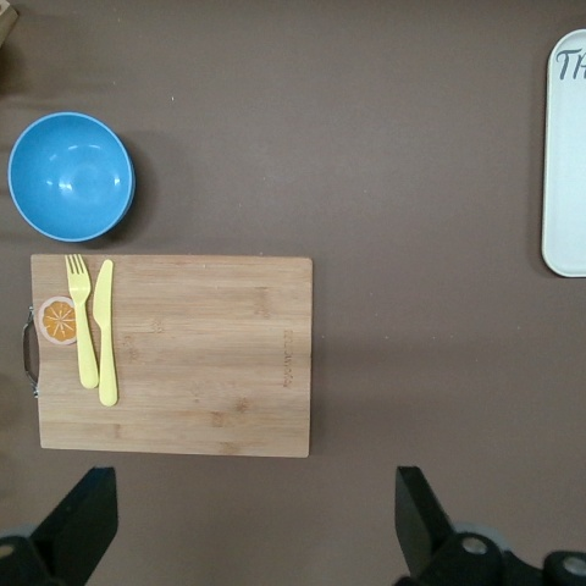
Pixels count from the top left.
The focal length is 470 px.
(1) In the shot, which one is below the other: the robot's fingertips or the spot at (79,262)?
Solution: The robot's fingertips appear below the spot at (79,262) in the shot.
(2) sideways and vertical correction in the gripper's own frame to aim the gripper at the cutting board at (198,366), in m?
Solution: Move the gripper 0.095 m to the left and 0.053 m down.
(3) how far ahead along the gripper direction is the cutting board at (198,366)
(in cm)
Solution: 39.1 cm ahead.
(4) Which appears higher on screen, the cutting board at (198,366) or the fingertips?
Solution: In the image, the cutting board at (198,366) appears higher than the fingertips.
